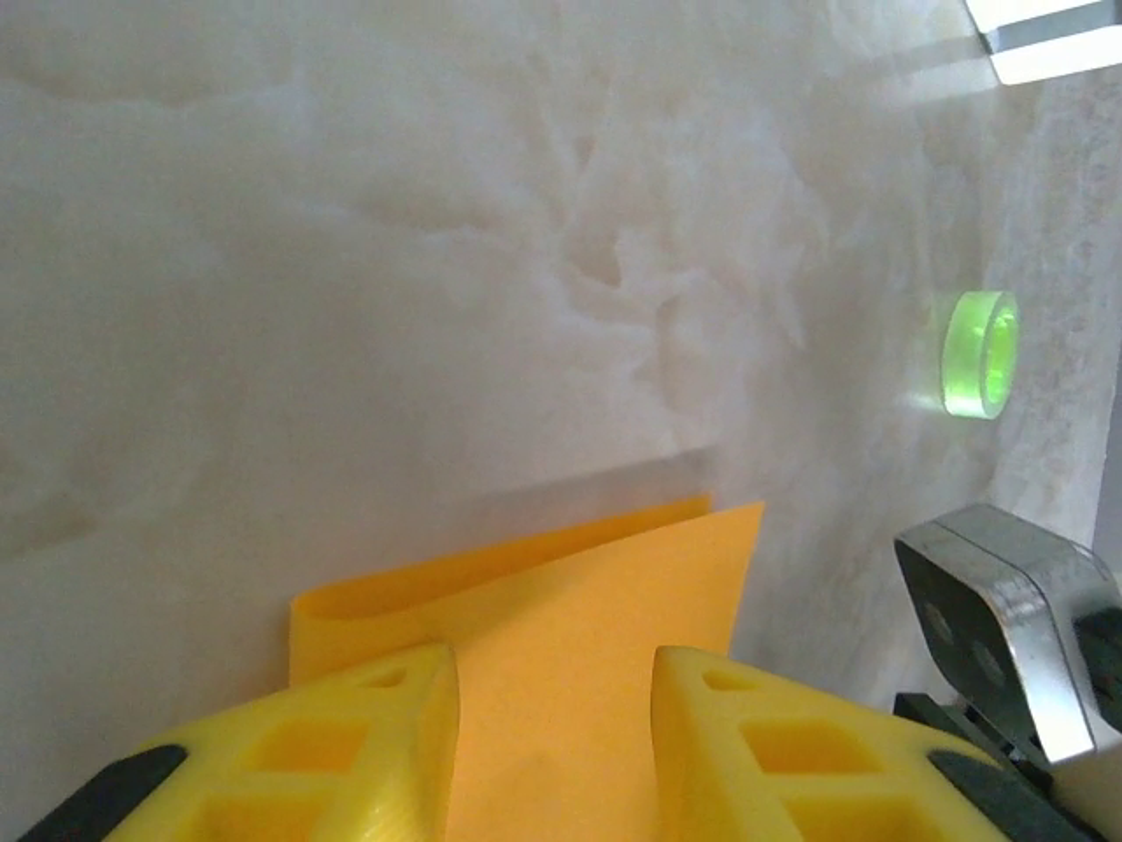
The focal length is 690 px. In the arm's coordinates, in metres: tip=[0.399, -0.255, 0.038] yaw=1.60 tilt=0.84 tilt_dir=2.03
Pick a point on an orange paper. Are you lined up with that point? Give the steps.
Orange paper: at (554, 621)
Where the gripper would land, going straight down: (473, 637)
Offset right in the picture ~ 0.017 m
Offset up in the picture ~ -0.002 m
Picture right, in the arm's axes = (cos(yaw), sin(yaw)) = (cos(1.60), sin(1.60)) = (-0.029, 1.000)
Picture up, in the arm's axes = (-sin(yaw), cos(yaw)) = (-1.000, -0.029)
Move = offset right * picture right + offset up * picture up = 0.017 * (-0.029, 1.000) + (-0.002) * (-1.000, -0.029) = (0.002, 0.017) m
Goal = tip + move = (0.399, -0.255) + (0.002, 0.017) = (0.401, -0.238) m
Distance to move = sqrt(0.002**2 + 0.017**2) = 0.017 m
Lined up (within 0.02 m)? 0.017 < 0.02, so yes
